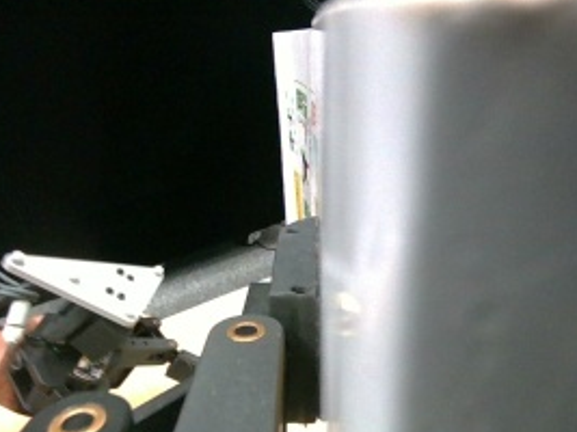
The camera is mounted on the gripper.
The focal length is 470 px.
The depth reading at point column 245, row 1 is 1.32 m.
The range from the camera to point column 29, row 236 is 1.25 m.
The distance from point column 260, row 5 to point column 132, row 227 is 0.74 m.
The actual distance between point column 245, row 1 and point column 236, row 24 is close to 0.07 m.
